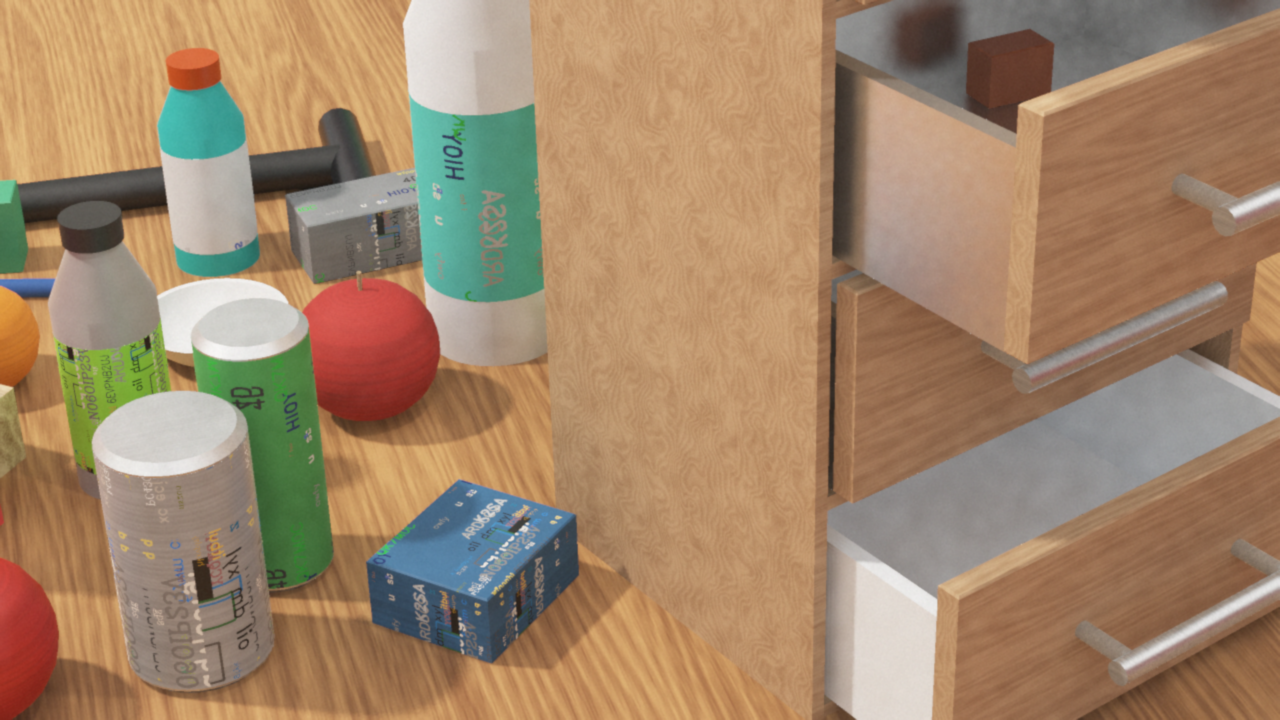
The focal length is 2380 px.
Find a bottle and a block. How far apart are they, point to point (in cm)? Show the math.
Bottle: at (102, 327), depth: about 114.3 cm
Block: at (1009, 68), depth: about 102.6 cm
Difference in the image plane: about 43.1 cm
Depth difference = 114.3 - 102.6 = 11.7 cm
Straight-line distance = sqrt(difference in the image plane^2 + depth difference^2) = sqrt(43.1^2 + 11.7^2) = 44.7 cm
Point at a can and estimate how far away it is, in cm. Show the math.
Location: (281, 426)
Edge pixels: (245, 299), (285, 590)
Size in the image = sqrt((285 - 245)^2 + (590 - 299)^2) = 294 px
Real size: about 13.9 cm
Distance = focal length * real size / size in the image = 2380 * 13.9 / 294 = 112.5 cm
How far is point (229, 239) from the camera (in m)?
1.386
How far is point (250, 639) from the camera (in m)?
1.057
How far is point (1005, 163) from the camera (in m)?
0.826
